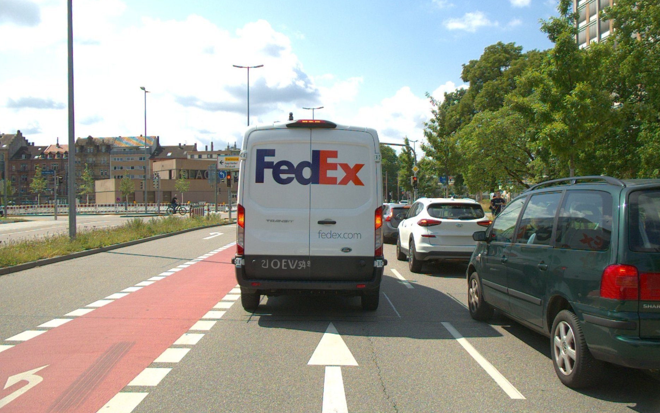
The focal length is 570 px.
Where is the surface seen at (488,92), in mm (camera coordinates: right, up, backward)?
(19034, 13034, -67889)

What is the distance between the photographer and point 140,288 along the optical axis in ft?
33.1

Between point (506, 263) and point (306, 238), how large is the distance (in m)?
2.45

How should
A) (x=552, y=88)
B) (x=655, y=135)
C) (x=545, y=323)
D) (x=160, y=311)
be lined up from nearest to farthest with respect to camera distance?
(x=545, y=323)
(x=160, y=311)
(x=552, y=88)
(x=655, y=135)

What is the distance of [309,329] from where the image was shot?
23.4ft

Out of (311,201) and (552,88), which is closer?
(311,201)

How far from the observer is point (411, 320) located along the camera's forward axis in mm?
7552

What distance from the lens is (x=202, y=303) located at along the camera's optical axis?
8.63 metres

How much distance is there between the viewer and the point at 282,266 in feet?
23.8

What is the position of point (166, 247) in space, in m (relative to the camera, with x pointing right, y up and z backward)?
(-5.31, -1.27, -18.42)

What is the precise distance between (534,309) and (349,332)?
230cm

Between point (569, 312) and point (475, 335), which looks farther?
point (475, 335)

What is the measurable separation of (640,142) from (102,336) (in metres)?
23.7

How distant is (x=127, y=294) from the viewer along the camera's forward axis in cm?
936

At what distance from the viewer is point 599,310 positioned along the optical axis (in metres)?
4.44

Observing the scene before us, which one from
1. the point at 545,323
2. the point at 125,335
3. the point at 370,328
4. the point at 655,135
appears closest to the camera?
the point at 545,323

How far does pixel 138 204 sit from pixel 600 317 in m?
67.5

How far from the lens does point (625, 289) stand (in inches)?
165

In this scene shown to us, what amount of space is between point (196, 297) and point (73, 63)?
11.3 m

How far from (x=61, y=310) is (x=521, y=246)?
6197mm

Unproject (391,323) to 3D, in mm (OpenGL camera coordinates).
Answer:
(791, -1436, -7358)

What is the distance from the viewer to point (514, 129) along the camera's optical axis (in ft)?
120
